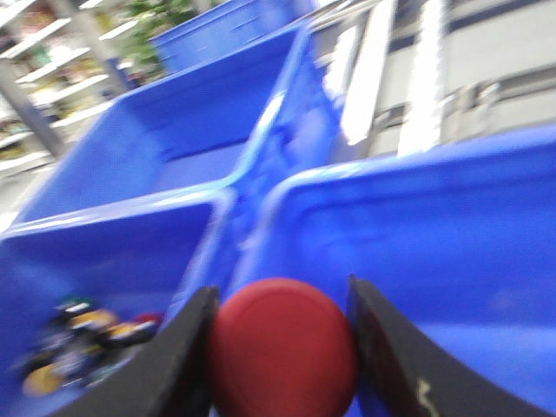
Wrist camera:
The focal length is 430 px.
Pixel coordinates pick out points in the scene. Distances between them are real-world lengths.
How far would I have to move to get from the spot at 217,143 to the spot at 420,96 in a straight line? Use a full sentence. The estimated distance from the spot at 420,96 to the spot at 217,143 is 38.2 centimeters.
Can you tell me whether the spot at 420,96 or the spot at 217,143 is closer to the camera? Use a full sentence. Between the spot at 420,96 and the spot at 217,143, the one more in the foreground is the spot at 420,96.
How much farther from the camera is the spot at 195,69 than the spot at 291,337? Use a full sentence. Relative to the camera, the spot at 195,69 is deeper than the spot at 291,337 by 63.4 centimeters.
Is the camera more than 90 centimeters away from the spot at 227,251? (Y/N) N
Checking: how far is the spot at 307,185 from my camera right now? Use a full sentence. In camera coordinates, the spot at 307,185 has a depth of 36.7 centimeters.
